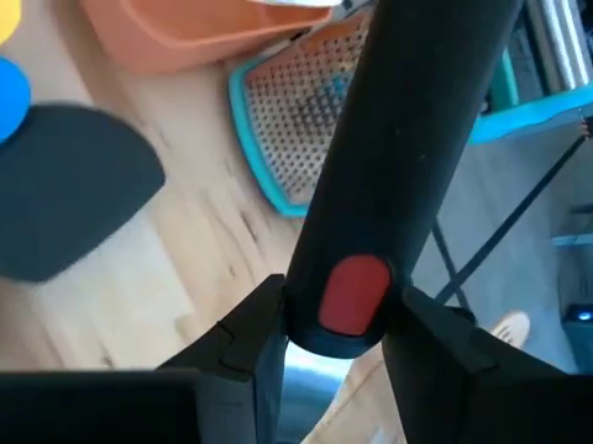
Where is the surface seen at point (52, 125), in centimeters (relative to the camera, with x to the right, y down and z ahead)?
(-16.2, -6.4, 26.5)

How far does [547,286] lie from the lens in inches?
112.80

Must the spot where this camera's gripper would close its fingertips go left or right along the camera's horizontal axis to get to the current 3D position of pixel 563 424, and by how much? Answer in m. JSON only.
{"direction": "right", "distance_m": 0.017}

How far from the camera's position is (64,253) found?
0.780 ft

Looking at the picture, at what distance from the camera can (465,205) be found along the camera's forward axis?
2.309 metres

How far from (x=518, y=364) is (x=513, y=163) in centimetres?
317.1

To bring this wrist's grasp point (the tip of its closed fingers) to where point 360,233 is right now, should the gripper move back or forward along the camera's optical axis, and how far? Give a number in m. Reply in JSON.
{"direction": "back", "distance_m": 0.027}

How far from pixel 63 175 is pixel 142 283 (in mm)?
95

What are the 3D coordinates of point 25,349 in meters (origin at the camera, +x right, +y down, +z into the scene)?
(-0.171, 0.081, 0.251)

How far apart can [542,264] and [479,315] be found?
100.9 centimetres

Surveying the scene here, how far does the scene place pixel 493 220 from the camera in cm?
249.8

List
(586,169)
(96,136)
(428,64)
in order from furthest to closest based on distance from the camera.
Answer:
(586,169) → (96,136) → (428,64)

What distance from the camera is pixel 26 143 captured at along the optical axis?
254mm

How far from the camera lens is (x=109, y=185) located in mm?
264

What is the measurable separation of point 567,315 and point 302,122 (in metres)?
3.421

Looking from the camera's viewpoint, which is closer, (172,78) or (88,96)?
(88,96)

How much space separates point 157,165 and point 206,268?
98 millimetres

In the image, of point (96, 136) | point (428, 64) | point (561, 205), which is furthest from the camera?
point (561, 205)

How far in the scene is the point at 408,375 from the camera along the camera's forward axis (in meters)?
0.080

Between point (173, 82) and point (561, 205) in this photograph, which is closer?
point (173, 82)

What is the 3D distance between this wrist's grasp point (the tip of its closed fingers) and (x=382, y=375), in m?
0.380

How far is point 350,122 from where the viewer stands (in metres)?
0.080

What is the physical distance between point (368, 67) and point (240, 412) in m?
0.064

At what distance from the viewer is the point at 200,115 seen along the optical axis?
35.4 centimetres

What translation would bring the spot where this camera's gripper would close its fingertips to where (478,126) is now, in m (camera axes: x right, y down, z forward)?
(0.098, -0.076, 0.130)

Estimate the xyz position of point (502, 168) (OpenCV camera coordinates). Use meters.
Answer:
(1.382, -0.361, 2.697)
